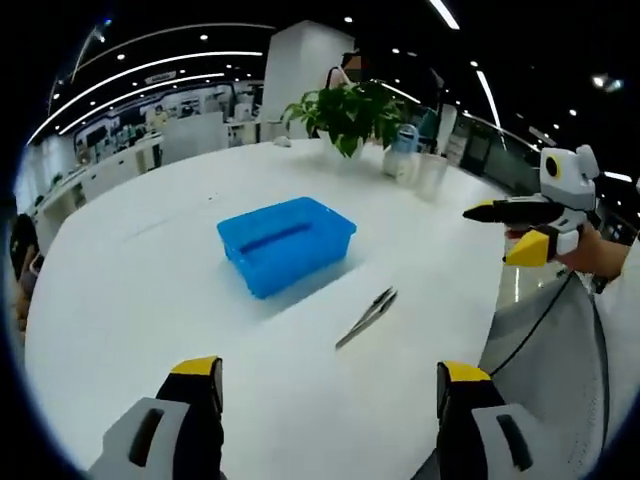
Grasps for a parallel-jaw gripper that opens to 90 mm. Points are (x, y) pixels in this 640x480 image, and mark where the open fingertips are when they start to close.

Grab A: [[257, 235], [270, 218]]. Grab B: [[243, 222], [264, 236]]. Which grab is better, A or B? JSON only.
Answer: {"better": "B", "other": "off_balance"}

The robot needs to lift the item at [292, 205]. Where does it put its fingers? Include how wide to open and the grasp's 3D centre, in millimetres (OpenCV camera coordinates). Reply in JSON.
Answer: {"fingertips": [[223, 278], [256, 262]], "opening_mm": 49, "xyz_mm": [-114, 14, 250]}

